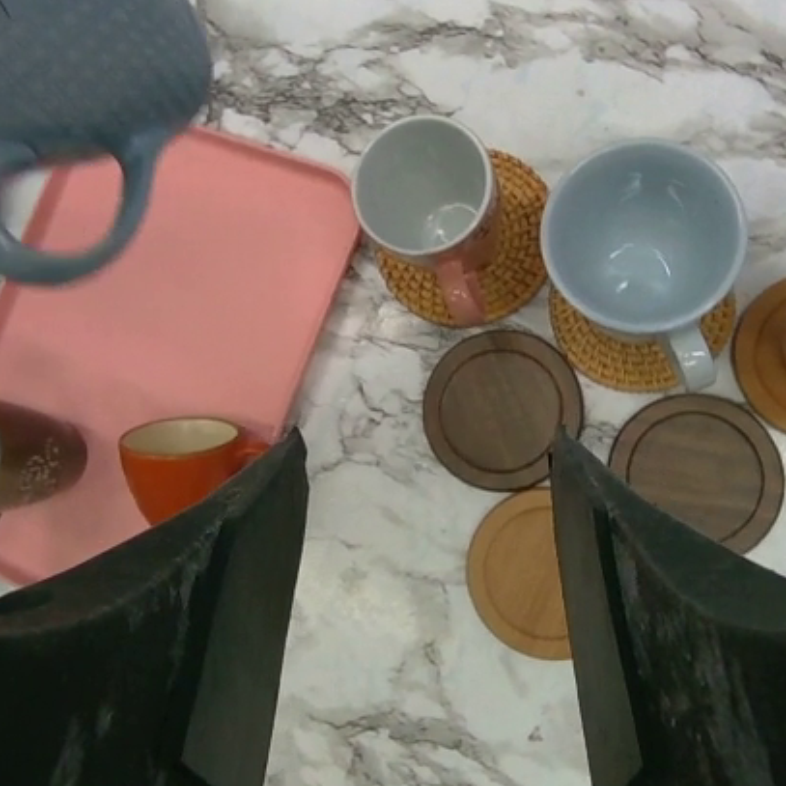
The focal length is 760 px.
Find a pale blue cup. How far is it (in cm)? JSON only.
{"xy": [644, 224], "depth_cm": 38.0}
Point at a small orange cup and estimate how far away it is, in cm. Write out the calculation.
Pixel: (176, 458)
Edges: (130, 485), (235, 425)
Size in the image = √((235 − 130)² + (485 − 425)²) = 121 px
Actual size ≈ 6.6 cm
Depth = focal length × actual size / size in the image = 760 × 6.6 / 121 = 41.5 cm
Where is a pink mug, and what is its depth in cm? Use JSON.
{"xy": [425, 201], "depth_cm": 42.5}
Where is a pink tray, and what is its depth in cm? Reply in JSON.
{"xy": [203, 321], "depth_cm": 46.9}
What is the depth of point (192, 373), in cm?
46.5
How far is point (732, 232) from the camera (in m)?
0.321
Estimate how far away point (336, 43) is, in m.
0.482
